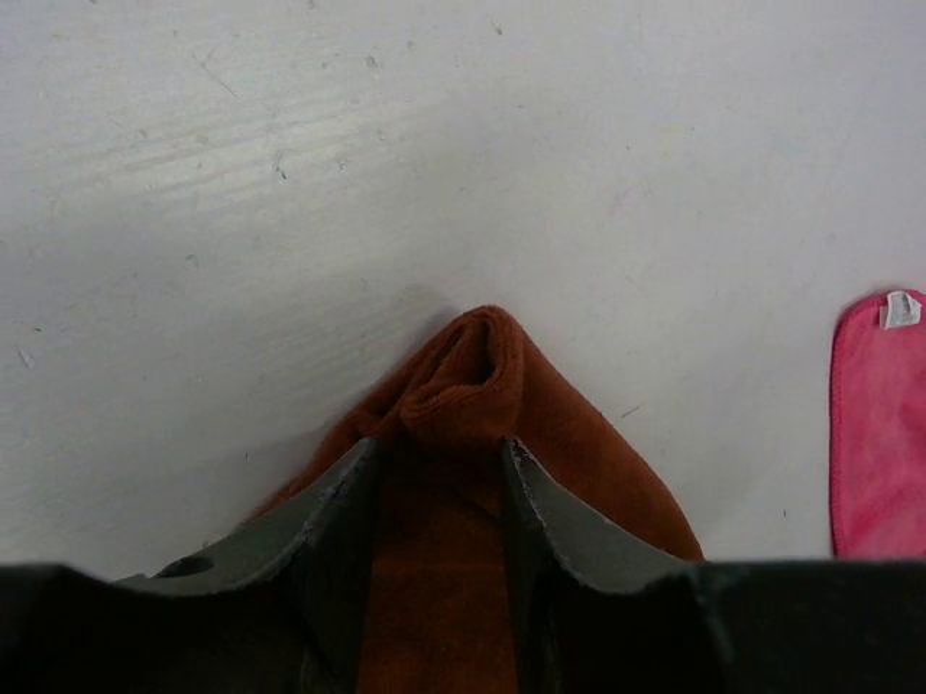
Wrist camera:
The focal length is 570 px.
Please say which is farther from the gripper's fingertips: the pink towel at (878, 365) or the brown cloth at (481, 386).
The pink towel
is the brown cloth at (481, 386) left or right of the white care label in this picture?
Left
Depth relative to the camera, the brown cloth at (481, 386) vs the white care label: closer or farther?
Closer
